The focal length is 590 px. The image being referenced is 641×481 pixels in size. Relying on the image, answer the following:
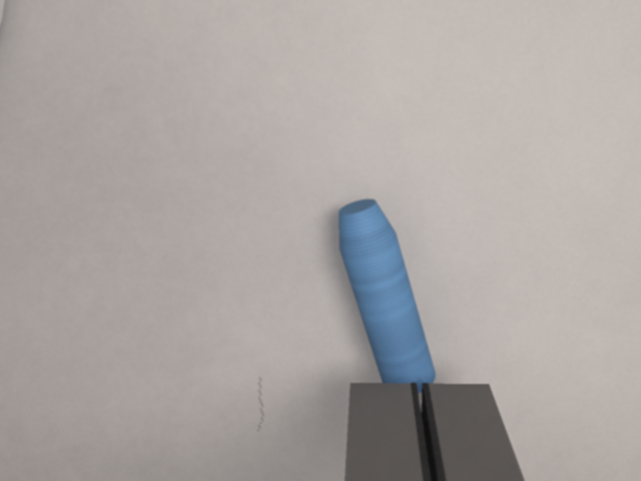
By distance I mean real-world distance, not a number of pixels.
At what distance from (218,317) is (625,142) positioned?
3.43 inches

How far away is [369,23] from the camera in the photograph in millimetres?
103

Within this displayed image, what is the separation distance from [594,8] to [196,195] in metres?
0.080

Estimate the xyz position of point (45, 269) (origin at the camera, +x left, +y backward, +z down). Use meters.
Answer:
(0.055, -0.122, 0.006)

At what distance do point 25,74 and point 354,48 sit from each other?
0.192ft

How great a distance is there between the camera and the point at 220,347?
5.00 inches

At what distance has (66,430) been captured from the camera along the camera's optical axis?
0.446 ft

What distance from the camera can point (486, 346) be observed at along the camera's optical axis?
0.124 m

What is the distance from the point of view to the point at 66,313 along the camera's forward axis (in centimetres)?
12.6

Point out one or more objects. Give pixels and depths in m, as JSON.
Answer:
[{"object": "plug", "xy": [384, 295], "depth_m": 0.109}]

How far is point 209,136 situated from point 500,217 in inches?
2.27

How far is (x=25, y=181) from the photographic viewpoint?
116 mm

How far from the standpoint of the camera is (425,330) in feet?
0.406

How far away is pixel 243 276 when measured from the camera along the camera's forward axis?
4.76 inches

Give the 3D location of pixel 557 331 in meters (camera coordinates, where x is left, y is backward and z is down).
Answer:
(-0.050, -0.123, 0.019)
